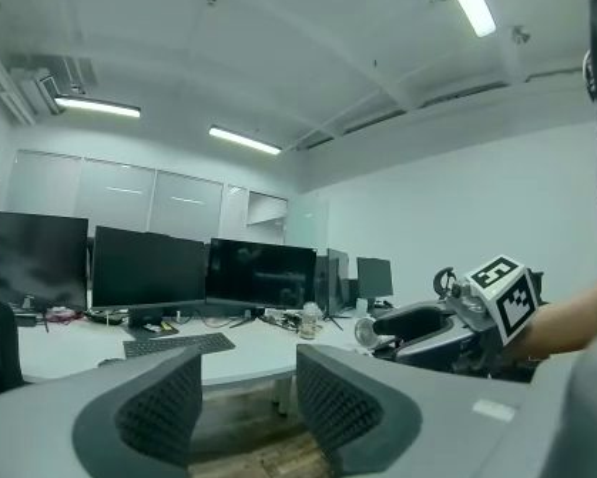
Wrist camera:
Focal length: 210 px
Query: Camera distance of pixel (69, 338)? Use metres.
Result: Maybe 0.47 m.
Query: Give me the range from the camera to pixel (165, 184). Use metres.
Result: The camera is 3.03 m from pixel (165, 184).
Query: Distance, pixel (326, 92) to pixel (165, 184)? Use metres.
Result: Approximately 2.95 m.
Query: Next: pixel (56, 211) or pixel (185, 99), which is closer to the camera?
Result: The closer one is pixel (56, 211).
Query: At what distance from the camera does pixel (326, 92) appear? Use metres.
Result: 2.96 m from the camera.
